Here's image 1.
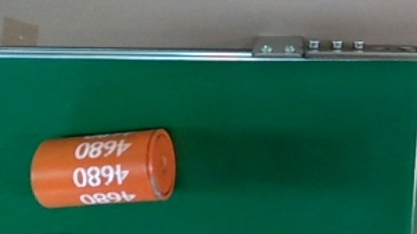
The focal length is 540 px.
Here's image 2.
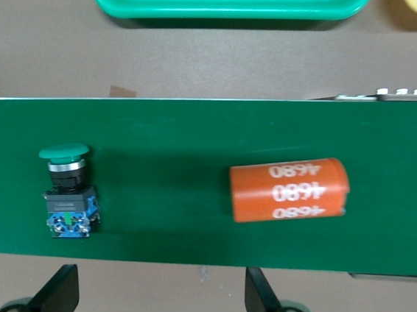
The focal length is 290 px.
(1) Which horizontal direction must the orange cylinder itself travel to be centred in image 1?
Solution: right
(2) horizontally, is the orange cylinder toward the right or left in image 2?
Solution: right
